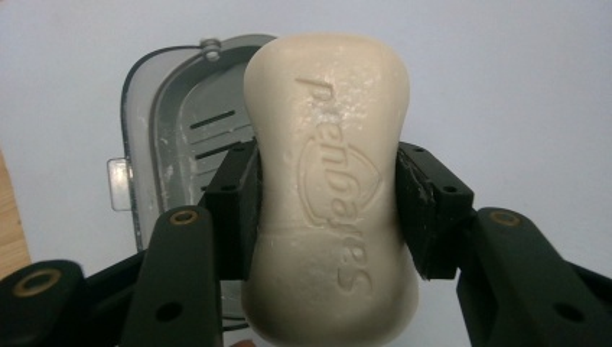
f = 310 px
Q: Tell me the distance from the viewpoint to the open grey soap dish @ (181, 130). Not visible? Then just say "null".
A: 0.152m
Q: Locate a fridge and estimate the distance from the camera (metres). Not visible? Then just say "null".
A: null
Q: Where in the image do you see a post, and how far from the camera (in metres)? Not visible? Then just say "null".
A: null
